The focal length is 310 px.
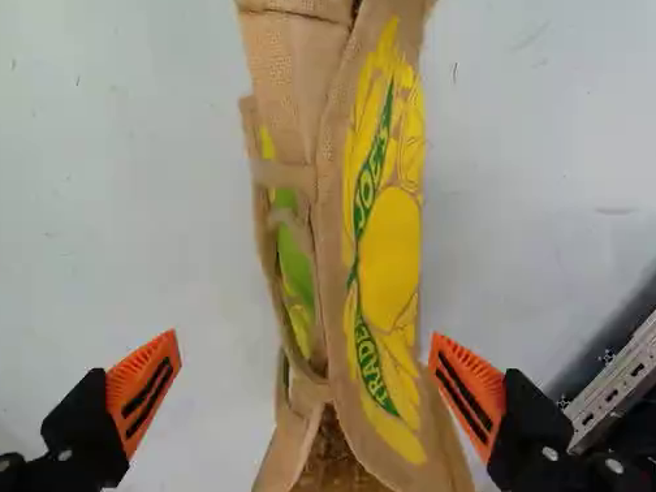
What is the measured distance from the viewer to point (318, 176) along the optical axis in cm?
17.0

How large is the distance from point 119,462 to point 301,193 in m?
0.15

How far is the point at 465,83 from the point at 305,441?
1.425 ft

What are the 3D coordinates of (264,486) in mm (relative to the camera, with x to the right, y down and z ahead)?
(-46, 177, 210)

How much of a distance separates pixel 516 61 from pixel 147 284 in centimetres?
59.3

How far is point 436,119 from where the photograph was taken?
0.42m

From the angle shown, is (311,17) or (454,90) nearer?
(311,17)

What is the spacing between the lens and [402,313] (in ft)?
1.30

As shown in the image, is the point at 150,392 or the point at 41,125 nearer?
the point at 150,392

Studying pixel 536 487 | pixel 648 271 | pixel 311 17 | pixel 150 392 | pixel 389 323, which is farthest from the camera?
pixel 648 271

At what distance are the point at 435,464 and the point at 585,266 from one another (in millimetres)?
406

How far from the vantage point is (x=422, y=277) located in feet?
1.57

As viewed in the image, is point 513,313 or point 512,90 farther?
point 513,313

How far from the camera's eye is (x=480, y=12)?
1.293 feet

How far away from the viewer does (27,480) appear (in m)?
0.09

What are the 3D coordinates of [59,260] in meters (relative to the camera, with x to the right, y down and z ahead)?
(-0.434, 0.023, 0.468)

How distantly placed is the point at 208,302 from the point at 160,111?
283 millimetres

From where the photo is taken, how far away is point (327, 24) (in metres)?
0.16

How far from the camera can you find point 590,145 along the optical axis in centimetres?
43.6

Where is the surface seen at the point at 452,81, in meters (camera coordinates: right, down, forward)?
(0.150, -0.200, 0.413)

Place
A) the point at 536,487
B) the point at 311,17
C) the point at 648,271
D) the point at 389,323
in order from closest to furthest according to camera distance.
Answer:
the point at 536,487
the point at 311,17
the point at 389,323
the point at 648,271

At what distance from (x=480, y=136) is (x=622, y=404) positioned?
0.43 m

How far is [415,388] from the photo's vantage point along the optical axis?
0.32 m
